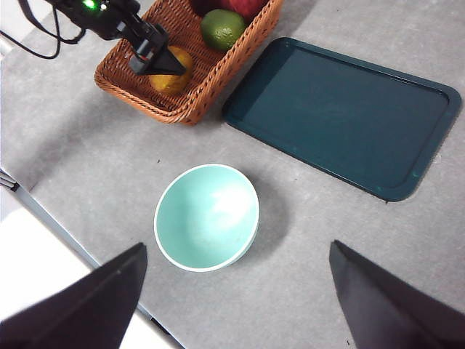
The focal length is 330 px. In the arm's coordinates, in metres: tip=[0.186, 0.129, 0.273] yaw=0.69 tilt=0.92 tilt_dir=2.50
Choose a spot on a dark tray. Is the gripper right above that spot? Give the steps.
Dark tray: at (341, 109)
Where the gripper would land: (311, 320)
Gap right in the image ≈ 0.065 m
Gap up in the image ≈ 0.244 m
Image right, in the arm's axes = (cos(yaw), sin(yaw)) = (cos(0.69), sin(0.69)) = (0.771, 0.637)
Image up, in the arm's axes = (-sin(yaw), cos(yaw)) = (-0.637, 0.771)
Move = gap right × image right + gap up × image up = 0.065 × (0.771, 0.637) + 0.244 × (-0.637, 0.771) = (-0.105, 0.230) m
Goal = tip + move = (0.186, 0.129) + (-0.105, 0.230) = (0.081, 0.359) m
Length of the move = √((-0.105)² + 0.230²) = 0.253 m
Lined up (within 0.02 m)? 0.253 ≥ 0.02, so no
